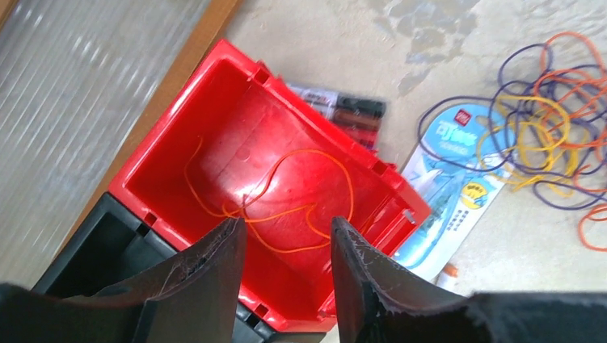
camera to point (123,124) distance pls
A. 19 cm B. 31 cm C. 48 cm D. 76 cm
B
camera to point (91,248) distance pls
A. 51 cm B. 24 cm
B
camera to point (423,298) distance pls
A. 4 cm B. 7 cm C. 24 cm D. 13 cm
B
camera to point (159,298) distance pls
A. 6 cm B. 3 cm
A
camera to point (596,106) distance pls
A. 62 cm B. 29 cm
B
